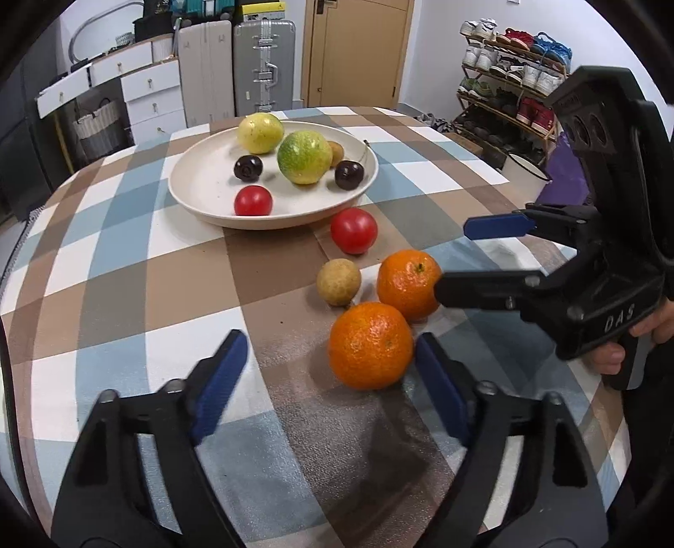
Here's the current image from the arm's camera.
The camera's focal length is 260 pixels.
Camera distance of the green-yellow fruit at x=303, y=157? Use centimetres.
=> It's about 19.3 cm away.
Find the distance between the point at x=311, y=160 and the door at x=354, y=51. Use centimetres.
=> roughly 211.8 cm
Please give distance of the green-yellow fruit at x=303, y=157 from the cream plate at x=202, y=185. Use centimetres.
=> Roughly 10.6 cm.
Is it the yellow fruit at x=260, y=133 or the brown longan at x=338, y=282 that's farther from the camera?
=> The yellow fruit is farther.
Based on this photo, what's the distance between the red tomato at x=252, y=201 and the brown longan at x=338, y=282? Use centimetres.
=> ~8.5 cm
How far does the camera sit from the red tomato at x=252, y=201? Use centimetres.
=> Its depth is about 17.0 cm.
Checking: how far is the point at x=440, y=369 from the yellow fruit at x=260, y=133? Use centimetres.
=> That's roughly 25.7 cm.
Tell me the depth offset from the cream plate at x=202, y=185 to the door at x=354, y=51. Use centimetres.
=> It's 132.6 cm deeper.
